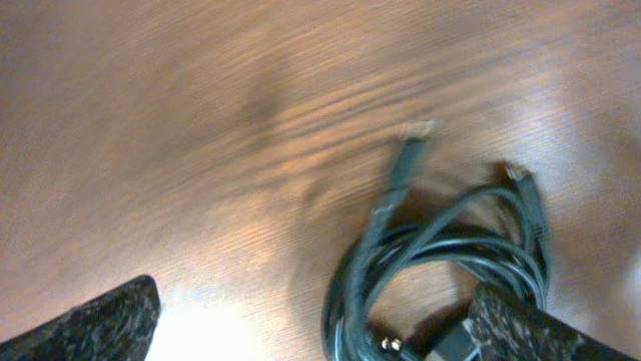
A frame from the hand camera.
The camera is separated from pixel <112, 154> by 18.9 centimeters.
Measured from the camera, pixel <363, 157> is 18.3 centimeters away.
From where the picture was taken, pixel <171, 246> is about 19.6 centimeters away.
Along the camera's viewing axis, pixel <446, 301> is 19.4 centimeters out.
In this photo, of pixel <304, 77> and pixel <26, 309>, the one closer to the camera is pixel <304, 77>.
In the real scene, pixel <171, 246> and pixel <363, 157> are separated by 12.6 centimeters, point to point.
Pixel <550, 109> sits 17.5 centimeters from the camera.
